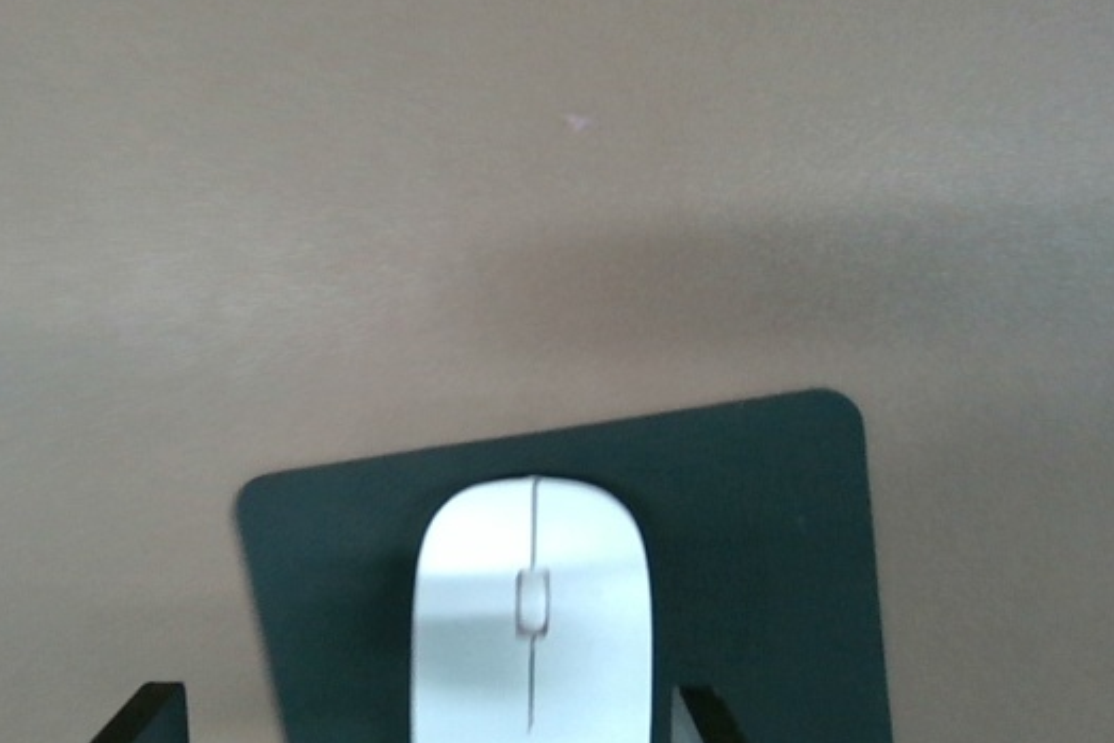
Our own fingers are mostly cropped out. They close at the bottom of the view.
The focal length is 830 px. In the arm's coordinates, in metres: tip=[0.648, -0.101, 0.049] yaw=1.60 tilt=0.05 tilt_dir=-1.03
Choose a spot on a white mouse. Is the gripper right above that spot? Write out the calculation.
White mouse: at (529, 684)
Going straight down, the gripper lands at: (443, 668)
Offset right in the image: about 0.020 m
Offset up in the image: about -0.004 m
Image right, in the arm's axes = (cos(yaw), sin(yaw)) = (cos(1.60), sin(1.60)) = (-0.029, 1.000)
Image up, in the arm's axes = (-sin(yaw), cos(yaw)) = (-1.000, -0.029)
Move = offset right * image right + offset up * image up = 0.020 * (-0.029, 1.000) + (-0.004) * (-1.000, -0.029) = (0.003, 0.020) m
Target = tip + move = (0.648, -0.101) + (0.003, 0.020) = (0.651, -0.081) m
Distance to move = sqrt(0.003^2 + 0.020^2) = 0.02022 m
Lined up (within 0.02 m)? 0.02022 >= 0.02, so no
